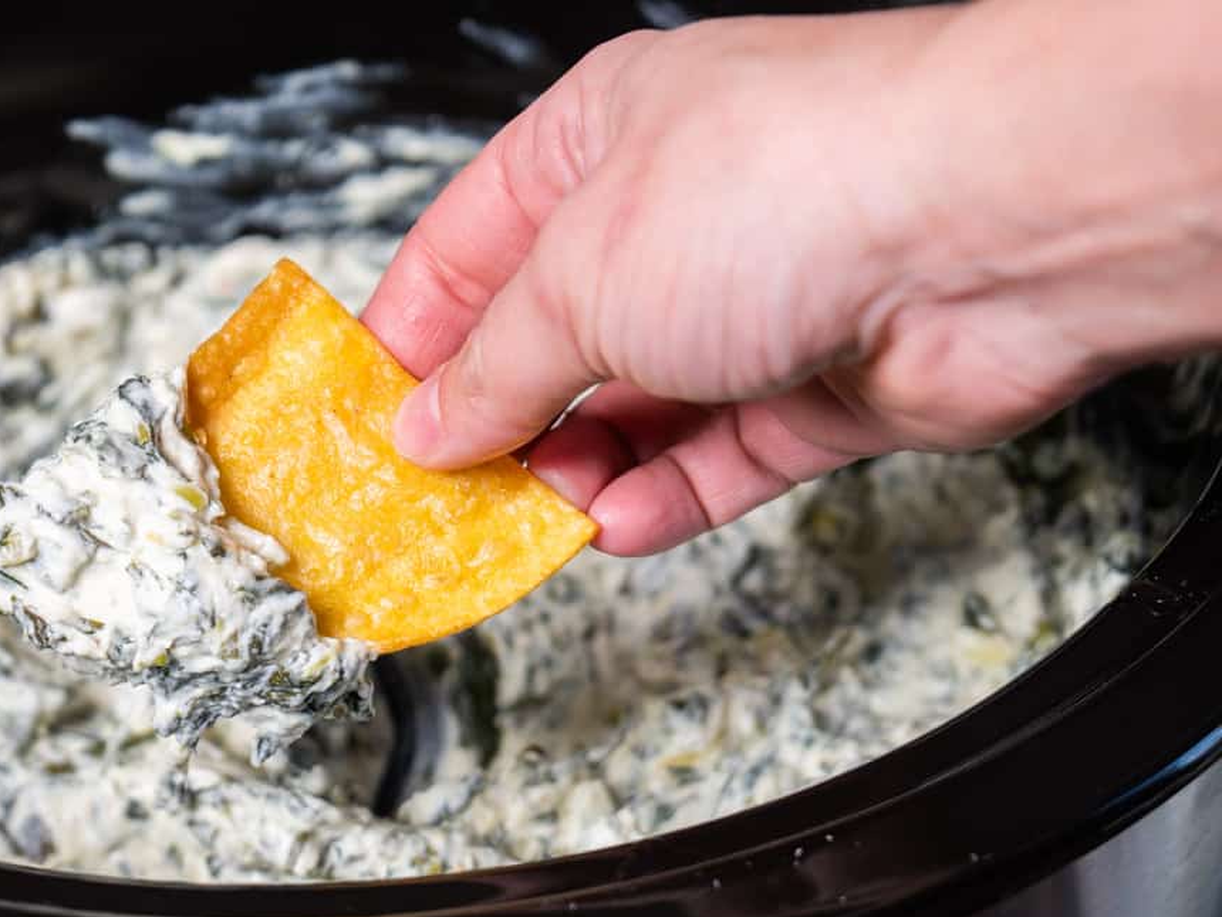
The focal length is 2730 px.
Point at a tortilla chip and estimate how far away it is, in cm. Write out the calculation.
Position in the image: (354, 479)
Endpoints: (211, 336), (498, 609)
Size in pixels = √((498 − 211)² + (609 − 336)²) = 396 px
Real size ≈ 6.2 cm
Depth = focal length × real size / size in pixels = 2730 × 6.2 / 396 = 42.7 cm
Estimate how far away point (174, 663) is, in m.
0.41
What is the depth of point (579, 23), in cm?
52.3
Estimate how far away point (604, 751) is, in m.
0.48
